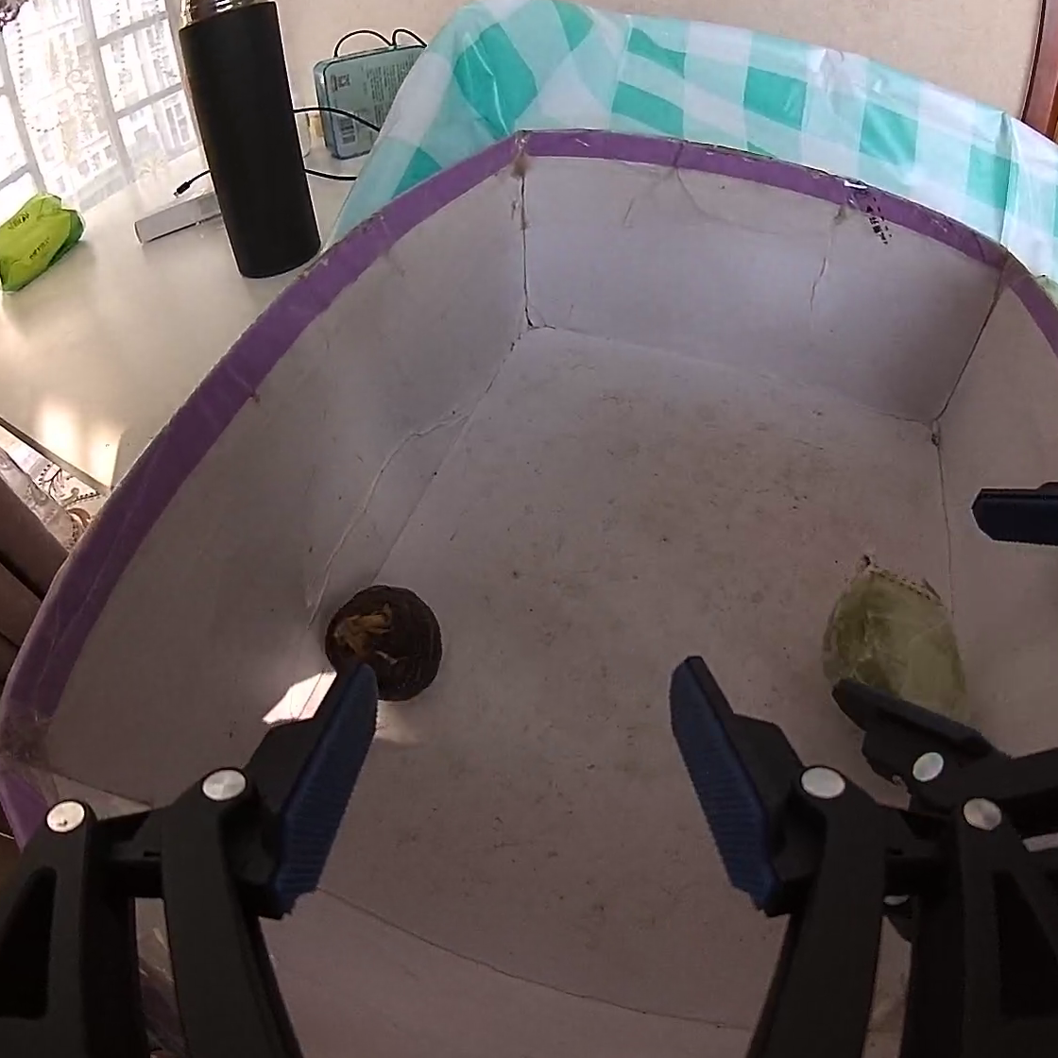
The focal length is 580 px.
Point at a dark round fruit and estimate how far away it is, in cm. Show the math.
Pixel: (384, 630)
Endpoints: (337, 610), (439, 670)
Size in pixels = √((439 - 337)² + (670 - 610)²) = 118 px
Physical size ≈ 4.1 cm
Distance from the camera = focal length × physical size / size in pixels = 580 × 4.1 / 118 = 20.2 cm
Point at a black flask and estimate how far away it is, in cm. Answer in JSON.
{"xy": [250, 132], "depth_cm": 27.3}
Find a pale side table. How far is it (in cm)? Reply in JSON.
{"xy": [85, 321], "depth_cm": 35.6}
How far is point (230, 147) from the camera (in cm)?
27.5
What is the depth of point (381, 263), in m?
0.183
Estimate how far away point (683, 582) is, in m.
0.219
